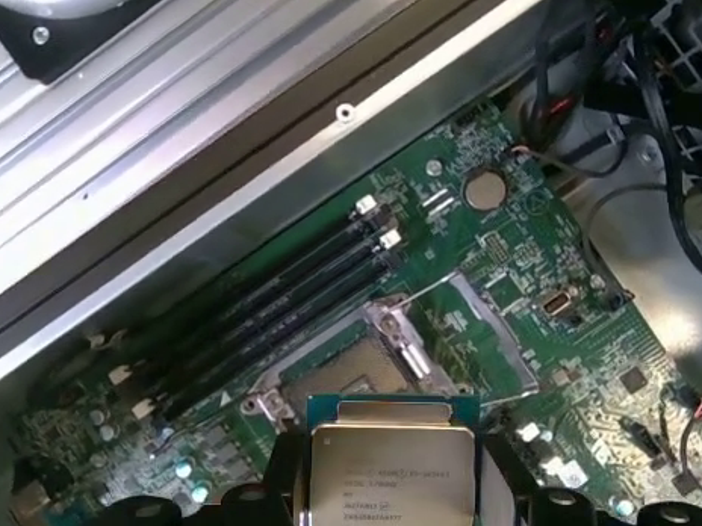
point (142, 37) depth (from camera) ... 0.33m.
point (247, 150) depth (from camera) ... 0.15m.
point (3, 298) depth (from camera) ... 0.15m.
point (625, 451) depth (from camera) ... 0.30m.
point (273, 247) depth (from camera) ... 0.30m.
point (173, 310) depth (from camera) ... 0.30m.
